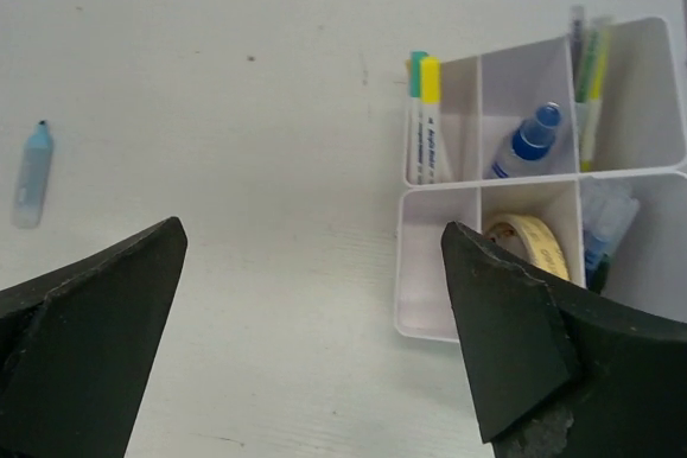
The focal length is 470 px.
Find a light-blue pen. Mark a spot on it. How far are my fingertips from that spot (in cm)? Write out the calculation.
Where the fingertips would meet: pixel (312, 232), depth: about 14.9 cm
Light-blue pen: pixel (38, 150), depth: about 43.0 cm
Forward = object depth - fingertip depth = 43.0 - 14.9 = 28.1 cm
Right of the fingertips: about -26.8 cm
Down from the fingertips: about -4.5 cm
Distance = sqrt(forward^2 + right^2 + down^2) = sqrt(28.1^2 + (-26.8)^2 + (-4.5)^2) = 39.1 cm
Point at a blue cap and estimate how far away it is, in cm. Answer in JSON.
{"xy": [534, 138], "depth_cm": 26.8}
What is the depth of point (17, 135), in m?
0.450
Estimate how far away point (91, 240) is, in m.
0.407
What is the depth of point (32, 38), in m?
0.486
